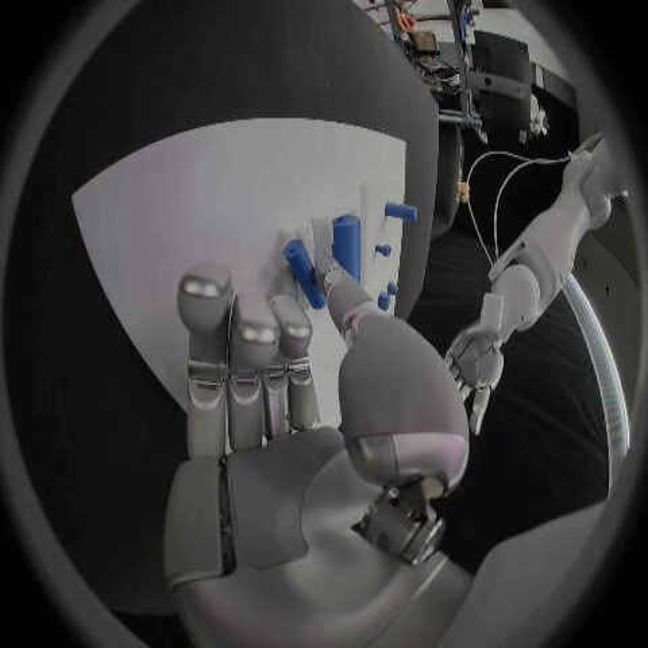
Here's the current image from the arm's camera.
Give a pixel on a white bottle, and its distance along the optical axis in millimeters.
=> This image doesn't seem to have a white bottle in it.
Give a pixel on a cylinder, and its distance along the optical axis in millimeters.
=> 347,242, 138 mm
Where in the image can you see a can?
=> I don't see any can in this image.
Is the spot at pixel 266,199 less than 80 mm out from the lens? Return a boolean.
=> false
